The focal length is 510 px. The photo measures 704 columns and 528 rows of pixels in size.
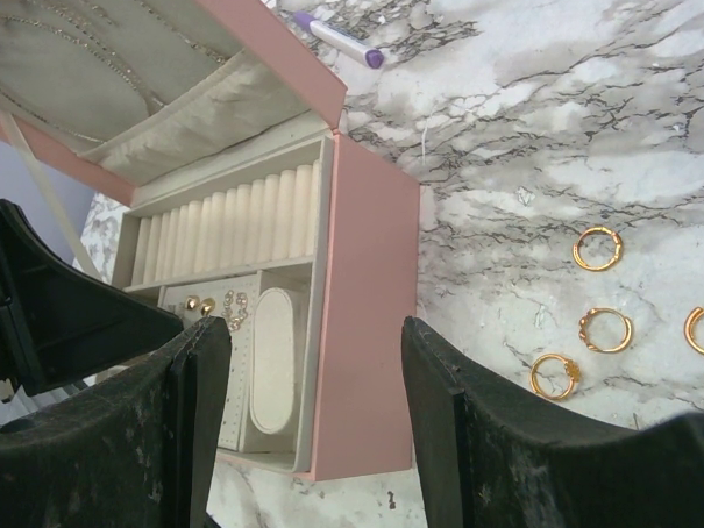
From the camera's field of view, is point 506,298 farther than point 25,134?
No

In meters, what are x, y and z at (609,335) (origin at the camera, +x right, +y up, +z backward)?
(0.116, -0.032, -0.231)

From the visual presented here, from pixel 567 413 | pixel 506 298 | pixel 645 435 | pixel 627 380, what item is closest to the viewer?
pixel 645 435

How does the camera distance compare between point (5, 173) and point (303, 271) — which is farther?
point (5, 173)

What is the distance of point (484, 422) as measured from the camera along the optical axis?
0.236 feet

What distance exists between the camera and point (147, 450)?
81 millimetres

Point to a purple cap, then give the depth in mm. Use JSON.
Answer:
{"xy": [305, 21], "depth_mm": 435}

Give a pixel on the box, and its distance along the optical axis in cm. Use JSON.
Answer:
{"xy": [376, 320], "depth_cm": 26.8}

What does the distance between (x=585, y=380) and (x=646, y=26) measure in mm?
175

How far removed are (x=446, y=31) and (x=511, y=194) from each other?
130 millimetres

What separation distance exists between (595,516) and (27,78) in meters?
0.359

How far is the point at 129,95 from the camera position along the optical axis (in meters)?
0.297

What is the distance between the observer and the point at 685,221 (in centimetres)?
22.2

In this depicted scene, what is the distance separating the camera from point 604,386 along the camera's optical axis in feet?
0.748

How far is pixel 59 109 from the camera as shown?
32.1cm

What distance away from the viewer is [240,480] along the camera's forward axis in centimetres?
36.5

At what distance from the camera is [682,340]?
213mm

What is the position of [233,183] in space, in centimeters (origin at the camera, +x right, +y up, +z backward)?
(-7.7, 5.3, -32.5)
